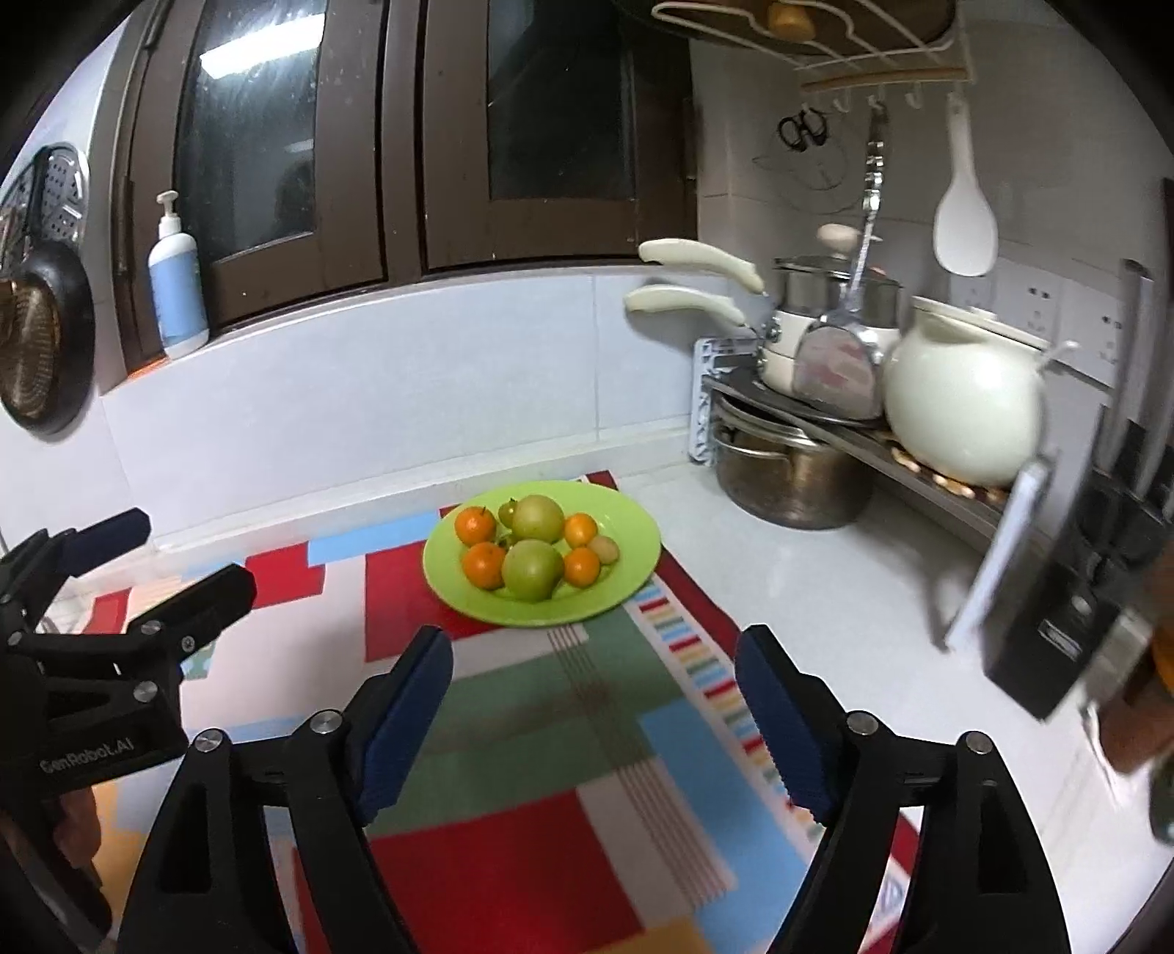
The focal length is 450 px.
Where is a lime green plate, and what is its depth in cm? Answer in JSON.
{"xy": [621, 518], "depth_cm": 45.2}
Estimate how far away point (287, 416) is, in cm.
38.1
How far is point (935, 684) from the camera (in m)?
0.261
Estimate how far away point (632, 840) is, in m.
0.198
